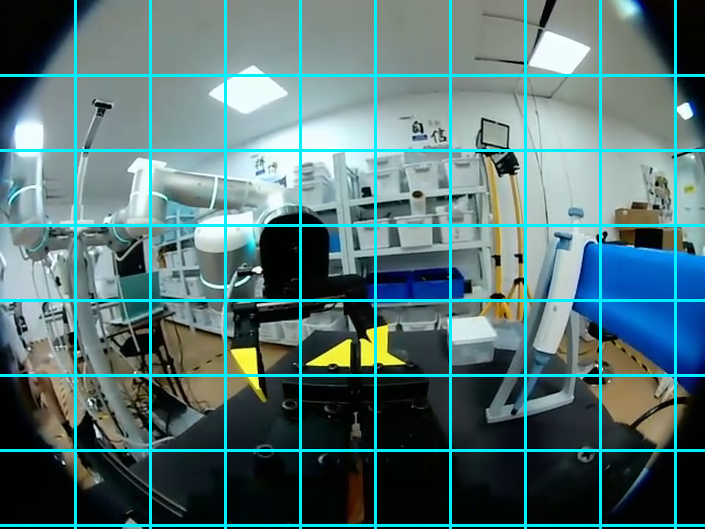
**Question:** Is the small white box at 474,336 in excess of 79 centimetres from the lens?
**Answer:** no

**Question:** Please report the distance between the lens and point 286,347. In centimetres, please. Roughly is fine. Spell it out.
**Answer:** two hundred twenty-five centimetres

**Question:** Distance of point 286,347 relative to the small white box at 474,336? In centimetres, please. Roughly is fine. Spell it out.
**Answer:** two hundred twenty-one centimetres

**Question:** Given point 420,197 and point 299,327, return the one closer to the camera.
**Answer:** point 420,197

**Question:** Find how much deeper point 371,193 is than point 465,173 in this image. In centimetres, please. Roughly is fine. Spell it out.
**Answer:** forty-six centimetres

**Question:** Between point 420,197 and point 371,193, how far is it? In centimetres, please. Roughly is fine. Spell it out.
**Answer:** sixty-one centimetres

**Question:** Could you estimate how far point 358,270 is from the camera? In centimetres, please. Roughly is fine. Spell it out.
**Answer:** two hundred eight centimetres

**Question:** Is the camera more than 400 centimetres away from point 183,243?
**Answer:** no

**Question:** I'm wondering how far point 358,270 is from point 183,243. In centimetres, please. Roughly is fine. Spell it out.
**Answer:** two hundred eighty-four centimetres

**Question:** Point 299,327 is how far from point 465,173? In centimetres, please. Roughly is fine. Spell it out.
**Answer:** one hundred ninety-six centimetres

